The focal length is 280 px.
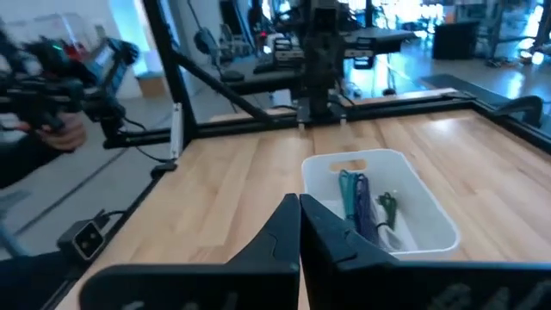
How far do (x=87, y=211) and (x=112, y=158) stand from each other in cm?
101.9

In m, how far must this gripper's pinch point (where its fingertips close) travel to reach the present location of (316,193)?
0.345

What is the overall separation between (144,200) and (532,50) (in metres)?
5.181

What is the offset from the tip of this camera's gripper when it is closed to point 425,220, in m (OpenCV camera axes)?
(0.165, 0.055, 0.208)

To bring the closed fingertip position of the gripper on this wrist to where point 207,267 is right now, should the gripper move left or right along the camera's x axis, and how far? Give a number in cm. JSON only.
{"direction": "left", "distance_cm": 1.9}

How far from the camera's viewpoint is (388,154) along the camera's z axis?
0.409 m

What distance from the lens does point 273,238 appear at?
6.8 centimetres

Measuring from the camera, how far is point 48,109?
45.7 cm

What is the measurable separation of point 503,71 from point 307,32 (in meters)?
4.201

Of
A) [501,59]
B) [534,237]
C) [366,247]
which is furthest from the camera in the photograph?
[501,59]

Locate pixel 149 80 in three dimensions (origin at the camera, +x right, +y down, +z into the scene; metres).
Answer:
(-2.094, -1.288, 4.672)

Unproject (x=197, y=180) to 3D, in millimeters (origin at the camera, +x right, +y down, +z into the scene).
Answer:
(-160, 50, 587)

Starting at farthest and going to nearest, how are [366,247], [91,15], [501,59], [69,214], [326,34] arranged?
[91,15]
[501,59]
[69,214]
[326,34]
[366,247]

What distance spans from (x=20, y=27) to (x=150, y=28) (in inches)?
200.58

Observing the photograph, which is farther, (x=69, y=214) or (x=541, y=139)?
(x=69, y=214)

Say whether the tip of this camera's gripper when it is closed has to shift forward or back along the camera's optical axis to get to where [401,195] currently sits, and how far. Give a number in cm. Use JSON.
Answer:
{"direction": "forward", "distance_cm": 28.6}

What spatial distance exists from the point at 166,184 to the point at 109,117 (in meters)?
0.365

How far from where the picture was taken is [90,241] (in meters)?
0.410

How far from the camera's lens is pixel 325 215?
84 mm

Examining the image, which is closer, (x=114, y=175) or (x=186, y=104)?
(x=186, y=104)

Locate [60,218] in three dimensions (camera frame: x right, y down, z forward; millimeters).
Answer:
(-1658, 481, 2141)

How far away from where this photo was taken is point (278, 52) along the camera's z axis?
50.3 centimetres

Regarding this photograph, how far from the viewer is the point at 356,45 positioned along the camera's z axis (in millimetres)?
500

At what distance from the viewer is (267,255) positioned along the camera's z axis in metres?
0.060

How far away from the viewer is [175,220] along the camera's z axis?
1.549 feet

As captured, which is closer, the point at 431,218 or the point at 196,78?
the point at 431,218

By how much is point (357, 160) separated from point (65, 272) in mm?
461
